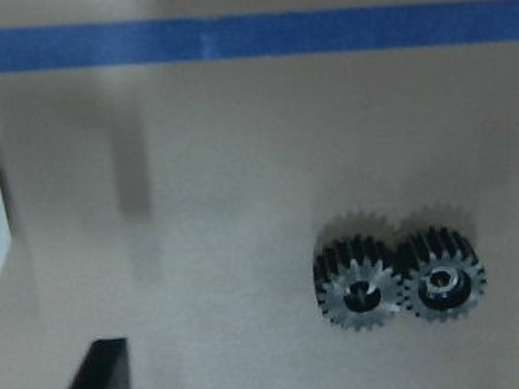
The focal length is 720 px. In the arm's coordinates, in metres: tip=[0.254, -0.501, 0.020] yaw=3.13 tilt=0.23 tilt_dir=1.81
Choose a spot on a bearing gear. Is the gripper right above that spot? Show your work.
Bearing gear: at (442, 276)
Spot straight below the gripper: (314, 303)
Error right in the picture ≈ 0.032 m
Error up in the picture ≈ 0.006 m
Picture right, in the arm's axes = (cos(yaw), sin(yaw)) = (cos(3.13), sin(3.13)) = (-1.000, 0.012)
Picture up, in the arm's axes = (-sin(yaw), cos(yaw)) = (-0.012, -1.000)
Move = error right × picture right + error up × picture up = 0.032 × (-1.000, 0.012) + 0.006 × (-0.012, -1.000) = (-0.032, -0.006) m
New position = tip + move = (0.254, -0.501) + (-0.032, -0.006) = (0.222, -0.507) m
Distance to move = √((-0.032)² + (-0.006)²) = 0.033 m
Lined up (within 0.02 m)? 0.033 ≥ 0.02, so no
